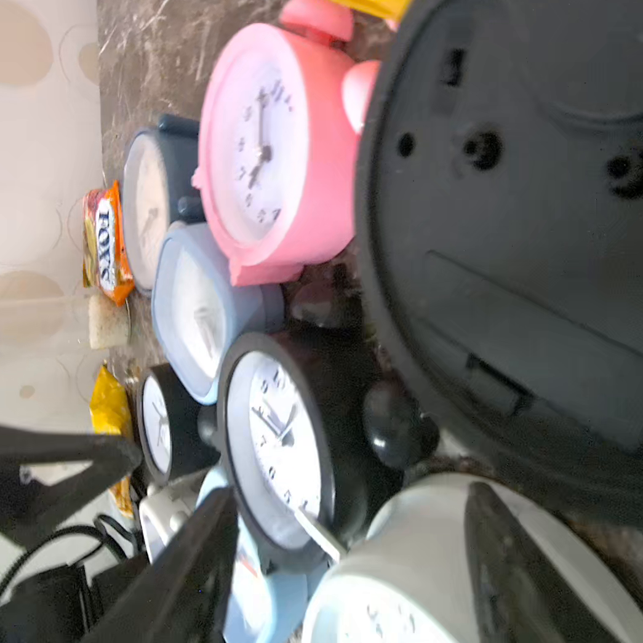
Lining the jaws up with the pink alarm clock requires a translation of 0.04 meters left and 0.05 meters up.
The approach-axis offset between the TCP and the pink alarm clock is 0.14 meters.
